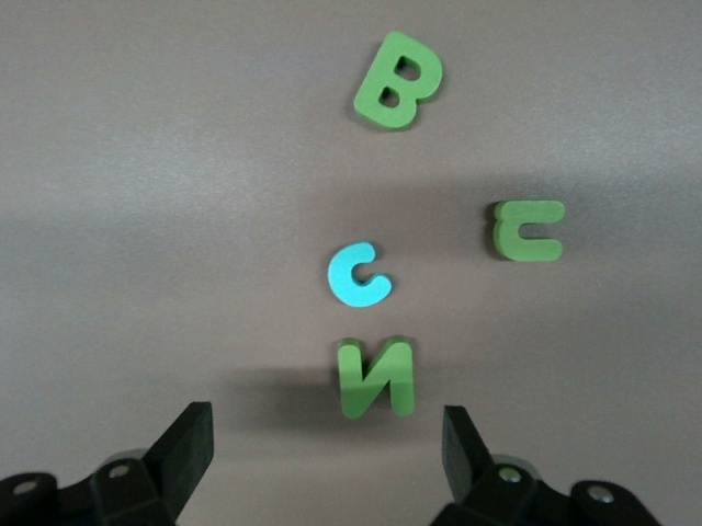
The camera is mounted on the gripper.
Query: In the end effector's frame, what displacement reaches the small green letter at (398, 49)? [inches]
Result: 1.0 inches right / 5.5 inches up / 0.0 inches back
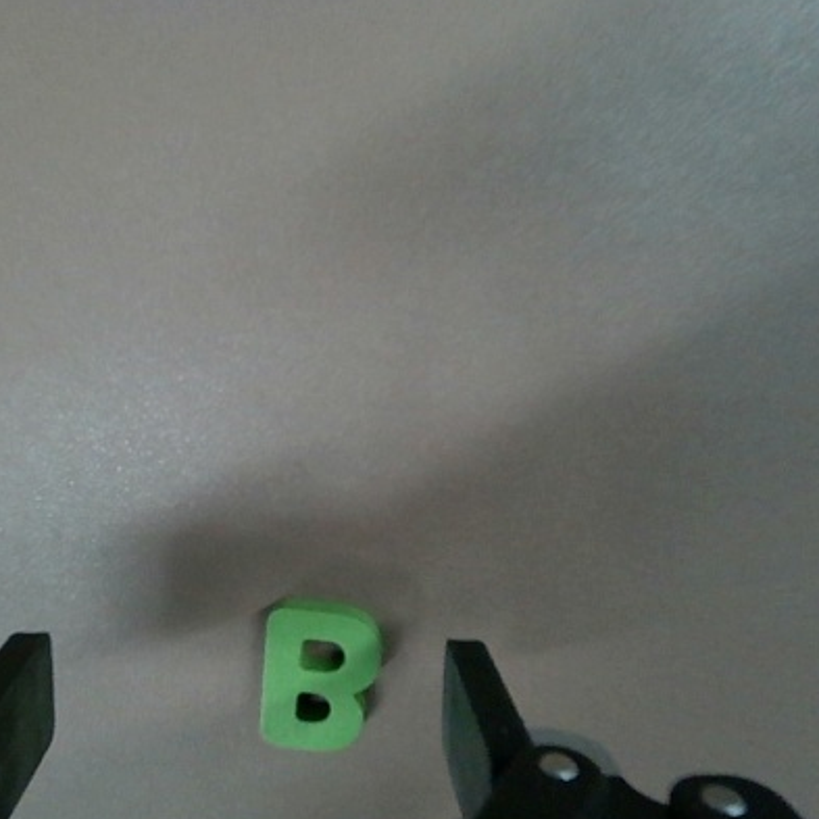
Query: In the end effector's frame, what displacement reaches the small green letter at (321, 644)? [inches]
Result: 0.6 inches right / 0.1 inches up / 0.7 inches forward
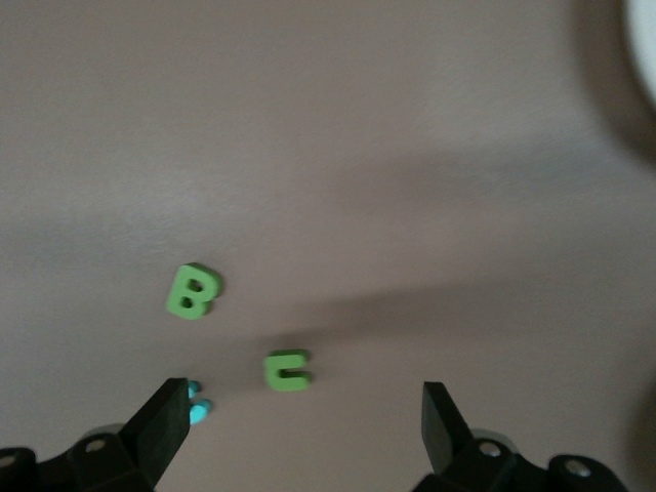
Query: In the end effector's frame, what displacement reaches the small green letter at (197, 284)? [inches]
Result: 2.9 inches left / 1.3 inches up / 3.4 inches forward
